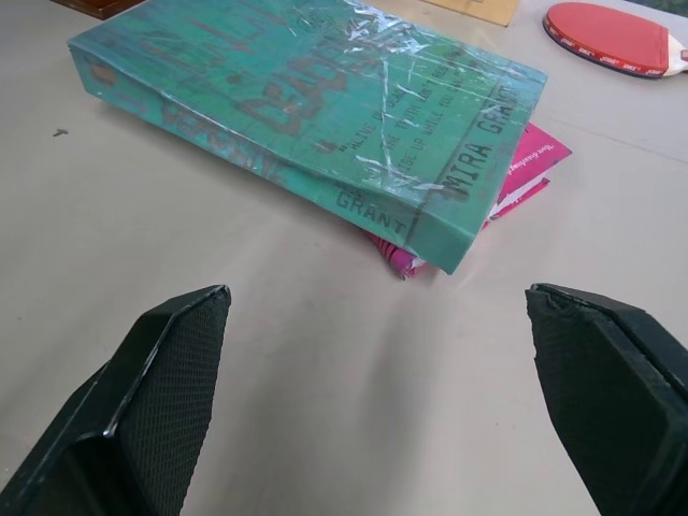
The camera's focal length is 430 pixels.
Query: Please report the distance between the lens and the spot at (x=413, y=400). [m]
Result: 0.172 m
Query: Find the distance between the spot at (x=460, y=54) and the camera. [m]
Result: 0.264 m
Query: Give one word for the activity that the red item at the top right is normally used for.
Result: Ping-pong
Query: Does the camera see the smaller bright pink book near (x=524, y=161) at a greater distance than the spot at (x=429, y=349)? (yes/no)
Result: Yes
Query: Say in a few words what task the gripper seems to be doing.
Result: Reaching toward a book
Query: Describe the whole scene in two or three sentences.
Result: Two dark gripper fingers are open over a pale, smooth surface. Ahead of them, a thick teal book with a shiny, wrinkled clear covering rests on top of something bright pink. A red paddle lies at the top right, and parts of brown and tan objects show along the top edge.
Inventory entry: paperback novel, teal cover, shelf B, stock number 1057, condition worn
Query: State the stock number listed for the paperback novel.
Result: 1057
